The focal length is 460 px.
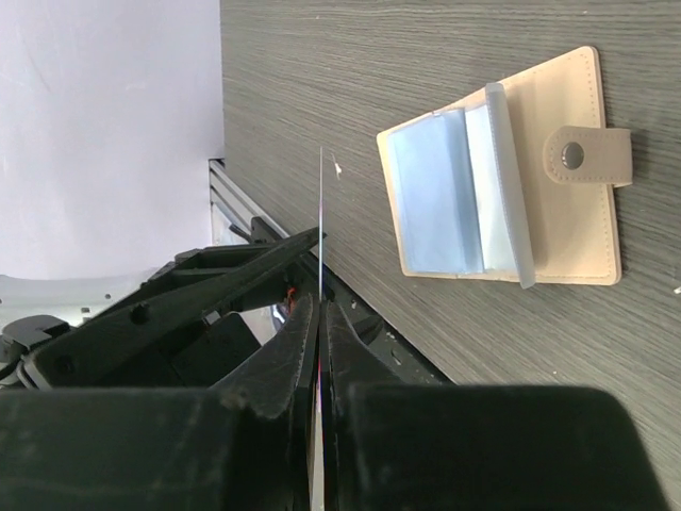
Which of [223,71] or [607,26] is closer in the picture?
[607,26]

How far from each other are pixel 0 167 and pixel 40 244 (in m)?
0.119

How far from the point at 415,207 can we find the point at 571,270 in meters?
0.109

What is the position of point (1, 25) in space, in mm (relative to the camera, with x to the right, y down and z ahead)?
(-397, -270, 523)

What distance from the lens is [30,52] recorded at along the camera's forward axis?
548mm

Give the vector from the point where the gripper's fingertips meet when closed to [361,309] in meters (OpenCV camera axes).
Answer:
(0.025, 0.030, 0.258)

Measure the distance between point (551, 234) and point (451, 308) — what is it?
0.309 feet

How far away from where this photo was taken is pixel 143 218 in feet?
2.335

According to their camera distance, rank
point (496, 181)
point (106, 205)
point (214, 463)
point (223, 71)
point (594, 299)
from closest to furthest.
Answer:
point (214, 463)
point (594, 299)
point (496, 181)
point (223, 71)
point (106, 205)

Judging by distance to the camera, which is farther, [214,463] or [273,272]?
[273,272]

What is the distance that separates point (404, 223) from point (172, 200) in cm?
51.8

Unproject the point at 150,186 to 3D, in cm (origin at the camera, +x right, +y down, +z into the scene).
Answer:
(-29.1, -10.5, 69.6)

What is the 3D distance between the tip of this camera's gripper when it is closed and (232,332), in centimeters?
10.5

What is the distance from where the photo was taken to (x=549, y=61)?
8.36 inches

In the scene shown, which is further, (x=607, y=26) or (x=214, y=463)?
(x=607, y=26)

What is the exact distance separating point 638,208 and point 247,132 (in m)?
0.469

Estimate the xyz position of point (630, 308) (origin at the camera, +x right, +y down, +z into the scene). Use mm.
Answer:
(127, 23, 204)

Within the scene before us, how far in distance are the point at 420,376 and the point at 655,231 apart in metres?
0.199

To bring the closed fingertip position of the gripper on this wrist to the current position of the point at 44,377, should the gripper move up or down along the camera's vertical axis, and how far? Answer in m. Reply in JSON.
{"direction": "down", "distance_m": 0.028}

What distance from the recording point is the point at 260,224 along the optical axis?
56.5cm

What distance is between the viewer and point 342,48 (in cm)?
36.1

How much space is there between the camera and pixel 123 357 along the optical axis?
181 millimetres

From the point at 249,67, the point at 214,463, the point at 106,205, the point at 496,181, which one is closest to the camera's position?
the point at 214,463

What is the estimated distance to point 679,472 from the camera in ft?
0.650

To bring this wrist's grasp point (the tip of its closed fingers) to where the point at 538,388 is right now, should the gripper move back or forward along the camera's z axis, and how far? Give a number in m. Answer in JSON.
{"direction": "back", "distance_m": 0.114}

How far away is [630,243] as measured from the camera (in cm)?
19.9

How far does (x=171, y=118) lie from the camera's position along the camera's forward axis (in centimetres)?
66.7
